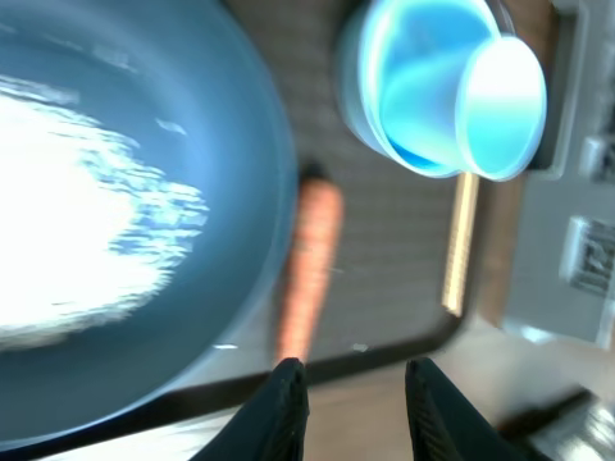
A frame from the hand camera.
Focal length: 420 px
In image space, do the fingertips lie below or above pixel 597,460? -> Above.
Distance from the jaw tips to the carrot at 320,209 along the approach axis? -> 0.160m.
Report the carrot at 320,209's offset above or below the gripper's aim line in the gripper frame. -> Down: 0.026m.
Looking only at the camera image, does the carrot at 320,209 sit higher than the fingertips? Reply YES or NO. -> YES.
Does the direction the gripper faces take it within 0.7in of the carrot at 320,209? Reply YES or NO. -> NO.
